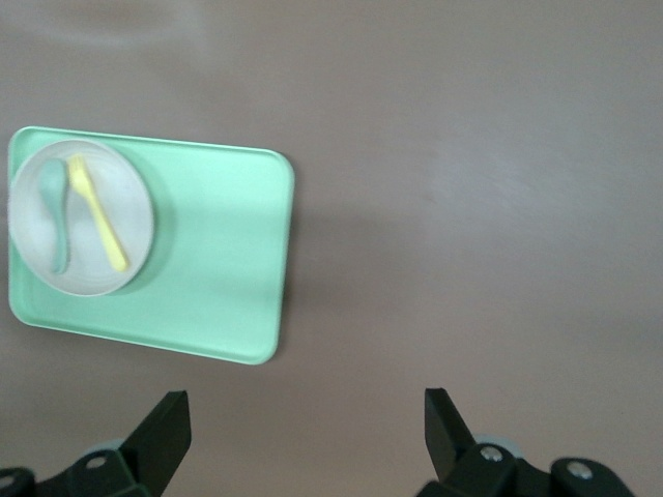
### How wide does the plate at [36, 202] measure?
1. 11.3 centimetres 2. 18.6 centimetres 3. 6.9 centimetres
2

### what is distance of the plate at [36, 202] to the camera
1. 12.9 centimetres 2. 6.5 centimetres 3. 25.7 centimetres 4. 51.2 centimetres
4

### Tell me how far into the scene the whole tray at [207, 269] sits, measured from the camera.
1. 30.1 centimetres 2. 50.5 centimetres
2

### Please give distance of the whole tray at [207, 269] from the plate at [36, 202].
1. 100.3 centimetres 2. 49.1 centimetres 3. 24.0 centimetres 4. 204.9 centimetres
3

